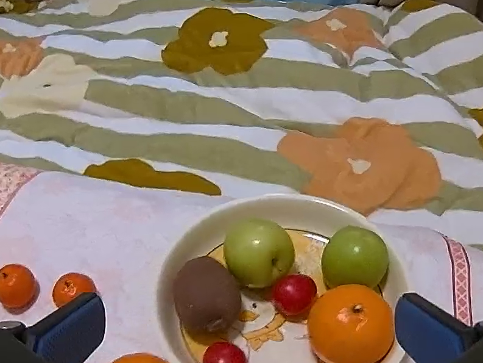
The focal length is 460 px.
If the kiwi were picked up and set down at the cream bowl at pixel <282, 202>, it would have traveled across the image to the right.
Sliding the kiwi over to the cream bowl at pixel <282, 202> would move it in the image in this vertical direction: up.
